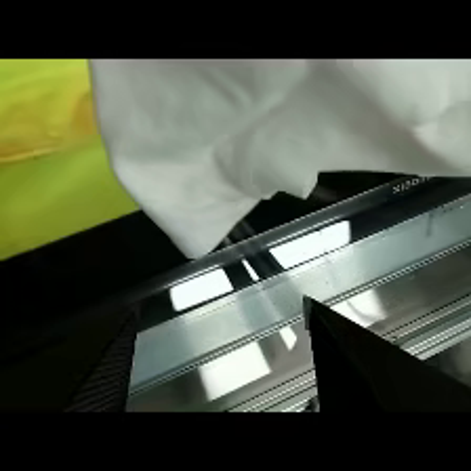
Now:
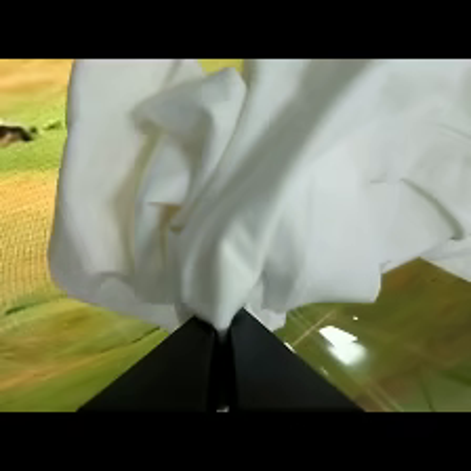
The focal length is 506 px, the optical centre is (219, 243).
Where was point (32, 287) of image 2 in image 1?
out of view
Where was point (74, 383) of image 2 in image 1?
out of view
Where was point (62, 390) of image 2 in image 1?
out of view
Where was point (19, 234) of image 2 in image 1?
out of view
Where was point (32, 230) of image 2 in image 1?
out of view
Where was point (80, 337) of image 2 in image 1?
out of view
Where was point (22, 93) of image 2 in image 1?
out of view
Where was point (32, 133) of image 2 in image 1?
out of view
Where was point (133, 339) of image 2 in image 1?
out of view
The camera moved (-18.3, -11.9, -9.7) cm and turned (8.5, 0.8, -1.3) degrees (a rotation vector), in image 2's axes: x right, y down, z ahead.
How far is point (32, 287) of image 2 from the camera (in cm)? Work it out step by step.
Same point in image 1: out of view, so can't triangulate
Depth ≈ 20.6 cm
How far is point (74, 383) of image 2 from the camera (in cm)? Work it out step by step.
Same point in image 1: out of view, so can't triangulate
Depth ≈ 22.8 cm
